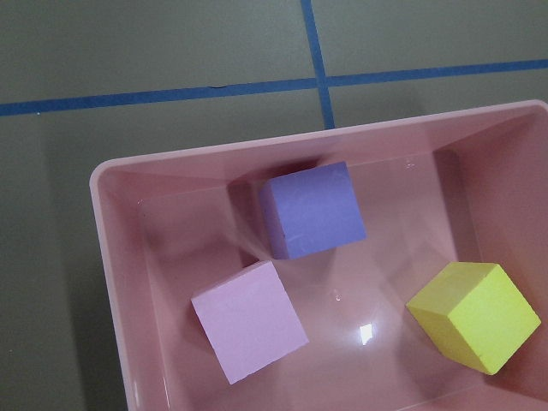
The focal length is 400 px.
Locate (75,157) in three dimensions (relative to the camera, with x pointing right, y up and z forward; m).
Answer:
(-0.162, 0.040, 0.325)

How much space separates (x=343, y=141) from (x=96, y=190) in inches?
6.47

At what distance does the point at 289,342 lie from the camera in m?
0.278

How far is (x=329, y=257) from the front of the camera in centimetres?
35.0

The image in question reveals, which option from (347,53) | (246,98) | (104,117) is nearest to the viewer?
(104,117)

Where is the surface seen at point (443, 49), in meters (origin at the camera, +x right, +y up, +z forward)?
(0.171, 0.160, 0.400)

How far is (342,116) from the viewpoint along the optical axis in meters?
0.372

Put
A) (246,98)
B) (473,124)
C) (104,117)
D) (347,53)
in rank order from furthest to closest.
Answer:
1. (347,53)
2. (246,98)
3. (104,117)
4. (473,124)

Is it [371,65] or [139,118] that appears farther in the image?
[371,65]

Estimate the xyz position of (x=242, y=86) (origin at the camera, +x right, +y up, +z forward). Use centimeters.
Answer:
(-2.8, 10.9, 35.6)

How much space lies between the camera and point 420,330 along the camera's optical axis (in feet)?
1.176

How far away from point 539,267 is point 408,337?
0.403ft

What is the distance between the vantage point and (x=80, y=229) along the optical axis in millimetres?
320

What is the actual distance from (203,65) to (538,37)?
35.9cm

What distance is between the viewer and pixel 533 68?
419mm

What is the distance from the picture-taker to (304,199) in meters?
0.292

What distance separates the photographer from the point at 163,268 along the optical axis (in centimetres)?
32.2

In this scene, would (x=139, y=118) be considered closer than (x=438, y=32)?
Yes

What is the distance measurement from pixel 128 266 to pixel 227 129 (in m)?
0.148

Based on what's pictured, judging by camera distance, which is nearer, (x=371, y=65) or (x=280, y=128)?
(x=280, y=128)

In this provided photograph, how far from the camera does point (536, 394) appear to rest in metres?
0.335

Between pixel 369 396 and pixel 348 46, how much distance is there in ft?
1.051

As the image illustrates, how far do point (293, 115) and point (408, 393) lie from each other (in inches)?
10.61
